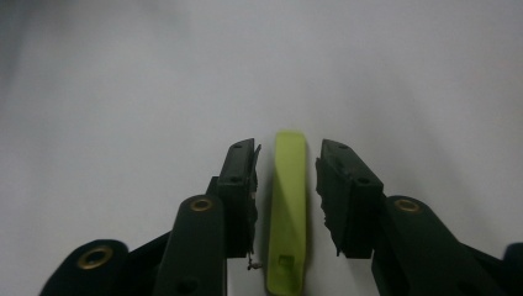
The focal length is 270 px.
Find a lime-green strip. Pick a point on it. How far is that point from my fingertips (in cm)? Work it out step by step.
Where the fingertips would meet: pixel (282, 163), depth ≈ 11.2 cm
Lime-green strip: pixel (288, 212), depth ≈ 10.4 cm
Forward = object depth - fingertip depth = 10.4 - 11.2 = -0.8 cm
Right of the fingertips ≈ 0.2 cm
Down from the fingertips ≈ 1.9 cm
Straight-line distance = √(forward² + right² + down²) = √((-0.8)² + 0.2² + 1.9²) = 2.1 cm
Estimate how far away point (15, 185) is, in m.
0.12
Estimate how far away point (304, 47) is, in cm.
15.7
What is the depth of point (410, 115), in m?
0.14
